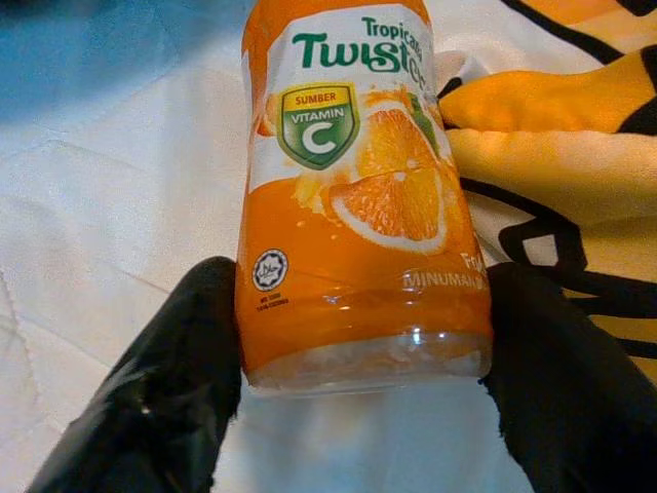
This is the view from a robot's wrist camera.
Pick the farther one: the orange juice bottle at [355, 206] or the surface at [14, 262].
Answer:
surface at [14, 262]
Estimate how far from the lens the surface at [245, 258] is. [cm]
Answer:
8.2
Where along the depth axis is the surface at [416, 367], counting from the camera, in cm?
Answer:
7.1
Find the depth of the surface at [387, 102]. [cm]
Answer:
8.8
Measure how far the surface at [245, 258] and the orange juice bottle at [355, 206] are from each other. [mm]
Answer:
24
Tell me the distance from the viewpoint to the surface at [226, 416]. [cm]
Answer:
7.2
